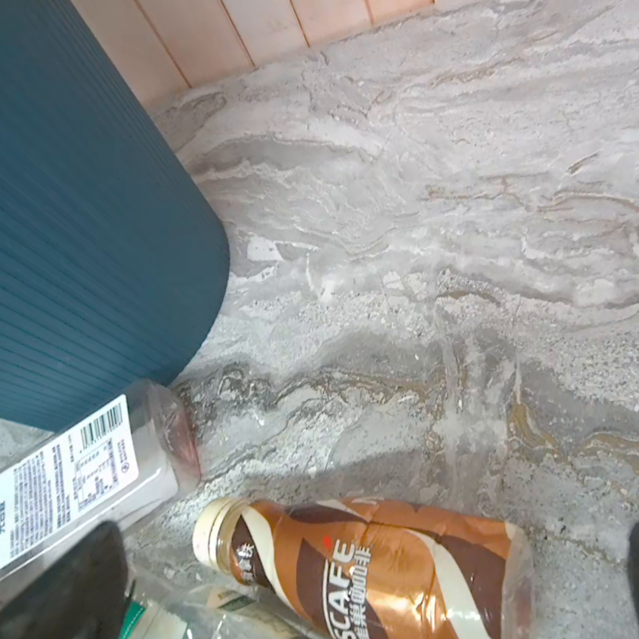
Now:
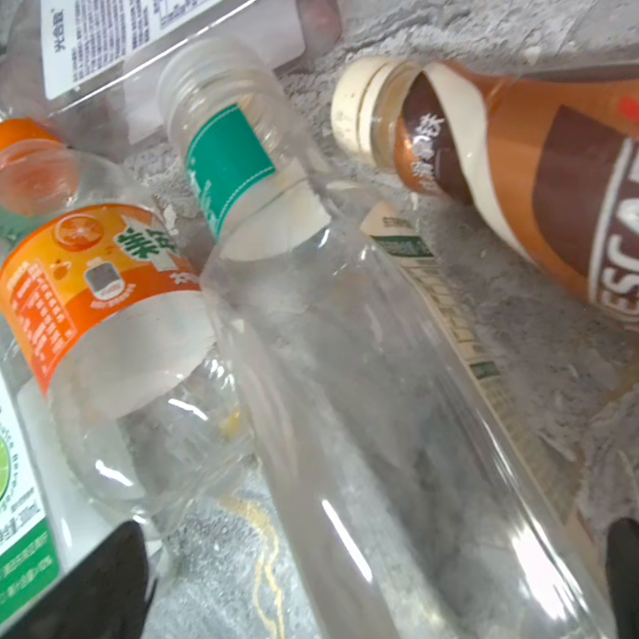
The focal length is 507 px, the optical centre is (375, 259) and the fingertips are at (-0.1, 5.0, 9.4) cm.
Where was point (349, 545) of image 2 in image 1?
out of view
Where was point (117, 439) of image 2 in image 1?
out of view
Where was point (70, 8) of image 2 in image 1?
[10, 499]
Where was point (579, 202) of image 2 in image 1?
[314, 595]
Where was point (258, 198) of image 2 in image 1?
[139, 633]
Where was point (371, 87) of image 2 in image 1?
[215, 523]
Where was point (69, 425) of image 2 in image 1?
out of view
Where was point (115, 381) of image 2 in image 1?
out of view
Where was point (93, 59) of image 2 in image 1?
[26, 538]
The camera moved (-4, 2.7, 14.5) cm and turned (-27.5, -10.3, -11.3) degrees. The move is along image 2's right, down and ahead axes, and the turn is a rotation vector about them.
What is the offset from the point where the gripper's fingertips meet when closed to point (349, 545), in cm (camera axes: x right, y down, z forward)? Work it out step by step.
In image 1: out of view, so can't triangulate
Estimated depth ~ 10.8 cm
Right of the camera ~ -0.5 cm
Down from the camera ~ 5.7 cm
Offset = (right, down, depth) - fingertips = (-0.5, 5.7, 10.8) - (-0.1, 5.0, 9.4) = (-0.4, 0.7, 1.4) cm
Would closing now pinch that exact spot? maybe
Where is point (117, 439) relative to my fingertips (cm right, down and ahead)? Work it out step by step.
In image 1: out of view, so can't triangulate
Estimated depth ~ 13.7 cm
Right of the camera ~ -6.9 cm
Down from the camera ~ 4.6 cm
Offset = (right, down, depth) - fingertips = (-6.9, 4.6, 13.7) - (-0.1, 5.0, 9.4) = (-6.8, -0.4, 4.3) cm
Would closing now pinch that exact spot? no
